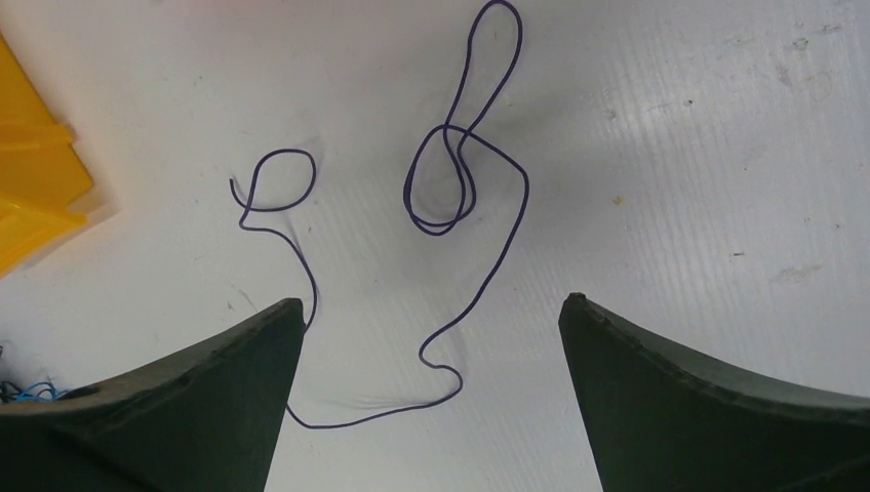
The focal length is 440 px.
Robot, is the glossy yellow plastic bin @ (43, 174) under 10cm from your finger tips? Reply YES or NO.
NO.

